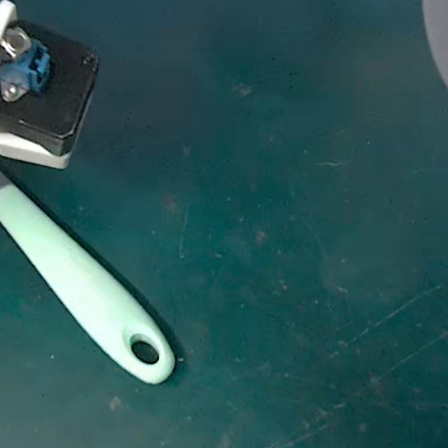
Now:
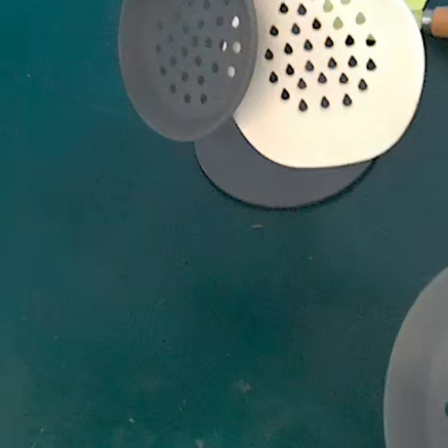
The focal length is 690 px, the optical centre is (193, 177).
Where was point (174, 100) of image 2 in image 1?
out of view
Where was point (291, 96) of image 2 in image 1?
out of view
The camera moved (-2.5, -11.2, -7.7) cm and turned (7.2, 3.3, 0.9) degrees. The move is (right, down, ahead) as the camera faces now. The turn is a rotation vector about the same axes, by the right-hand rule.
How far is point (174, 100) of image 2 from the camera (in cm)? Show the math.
Same point in image 1: out of view, so can't triangulate
Depth by eye ≈ 39.0 cm
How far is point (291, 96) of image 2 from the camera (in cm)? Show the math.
Same point in image 1: out of view, so can't triangulate
Depth by eye ≈ 39.5 cm
